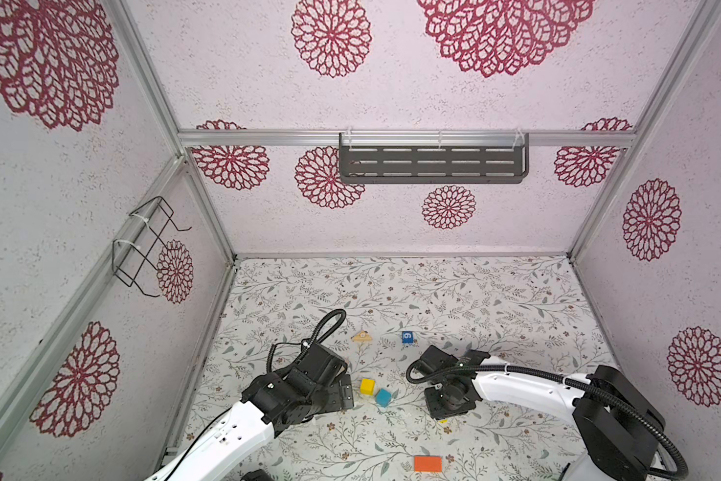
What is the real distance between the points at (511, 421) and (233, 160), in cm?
100.3
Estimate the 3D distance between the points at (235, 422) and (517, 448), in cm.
64.7
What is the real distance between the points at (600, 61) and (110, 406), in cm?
129.8
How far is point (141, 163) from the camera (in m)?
0.841
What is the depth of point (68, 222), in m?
0.643
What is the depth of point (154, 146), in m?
0.898
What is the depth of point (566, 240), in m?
1.252
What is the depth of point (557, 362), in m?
0.986
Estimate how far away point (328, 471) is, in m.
0.812
